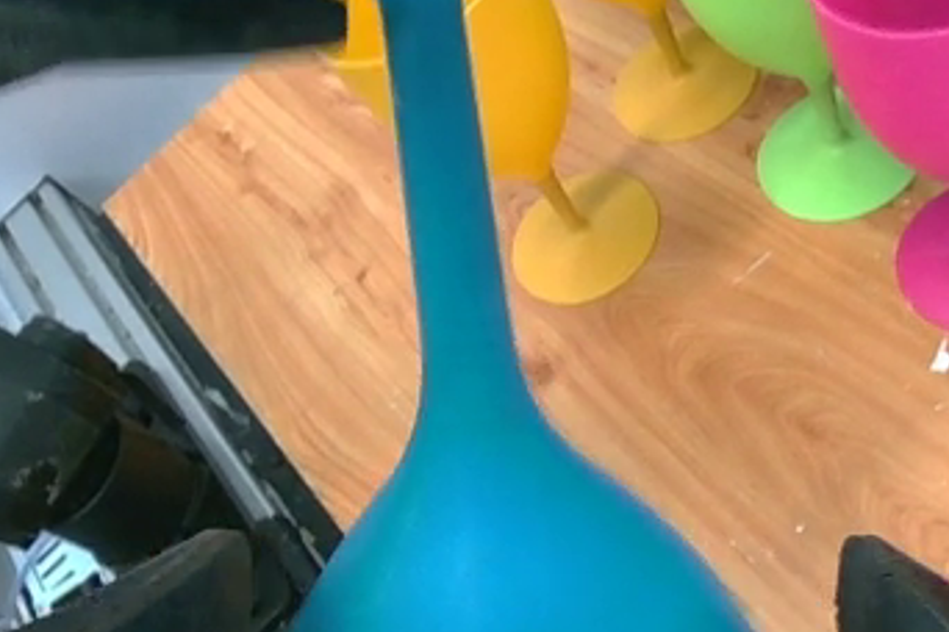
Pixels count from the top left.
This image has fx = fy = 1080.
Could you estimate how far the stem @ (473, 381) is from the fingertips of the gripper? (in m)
0.049 meters.
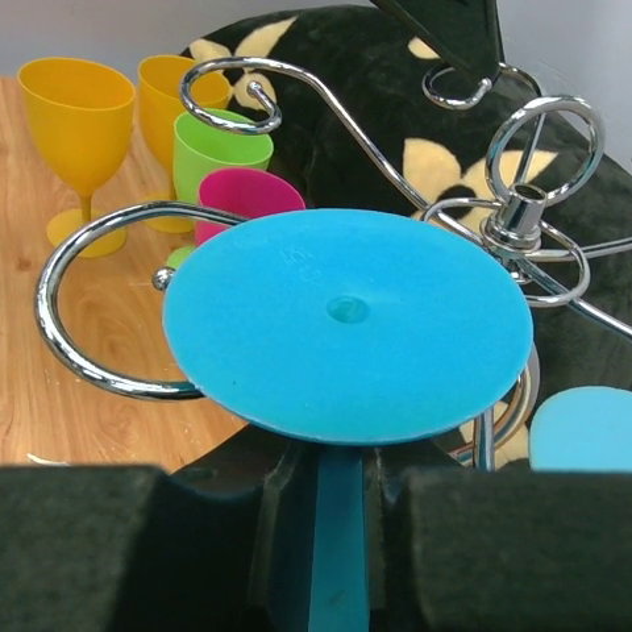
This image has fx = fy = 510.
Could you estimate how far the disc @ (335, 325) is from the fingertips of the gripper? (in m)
0.049 meters.
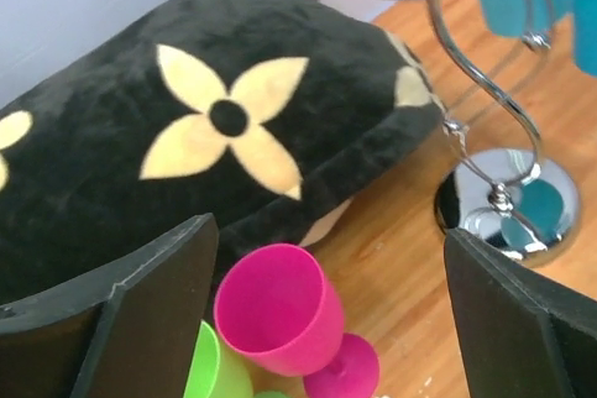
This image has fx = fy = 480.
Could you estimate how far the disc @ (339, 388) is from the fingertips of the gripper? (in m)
0.344 meters.
